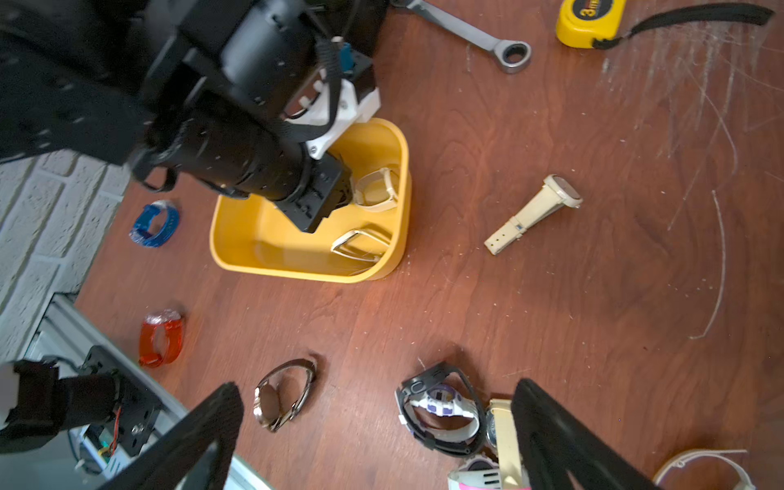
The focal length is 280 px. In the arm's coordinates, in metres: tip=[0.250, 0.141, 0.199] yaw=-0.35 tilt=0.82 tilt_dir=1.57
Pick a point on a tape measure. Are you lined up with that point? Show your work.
Tape measure: pixel (589, 19)
Where the gripper would land if it went straight down: (448, 357)
Gap right in the picture ~ 0.159 m
Gap up in the picture ~ 0.300 m
Picture right, in the arm's axes = (cos(yaw), sin(yaw)) = (cos(-0.35), sin(-0.35)) = (0.939, -0.343)
Picture up, in the arm's axes = (-sin(yaw), cos(yaw)) = (0.343, 0.939)
Move = gap right * picture right + gap up * picture up = 0.159 * (0.939, -0.343) + 0.300 * (0.343, 0.939) = (0.252, 0.227) m
New position = tip + move = (0.250, 0.141) + (0.252, 0.227) = (0.502, 0.368) m
Distance to move = sqrt(0.252**2 + 0.227**2) = 0.339 m
Lined up (within 0.02 m)? 0.339 >= 0.02, so no
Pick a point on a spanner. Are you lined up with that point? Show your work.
Spanner: pixel (510, 53)
Where the gripper would land if it went straight down: (448, 357)
Gap right in the picture ~ 0.090 m
Gap up in the picture ~ 0.308 m
Picture right, in the arm's axes = (cos(yaw), sin(yaw)) = (cos(-0.35), sin(-0.35)) = (0.939, -0.343)
Picture up, in the arm's axes = (-sin(yaw), cos(yaw)) = (0.343, 0.939)
Move = gap right * picture right + gap up * picture up = 0.090 * (0.939, -0.343) + 0.308 * (0.343, 0.939) = (0.190, 0.258) m
New position = tip + move = (0.250, 0.141) + (0.190, 0.258) = (0.440, 0.399) m
Distance to move = sqrt(0.190**2 + 0.258**2) = 0.320 m
Lined up (within 0.02 m)? 0.320 >= 0.02, so no
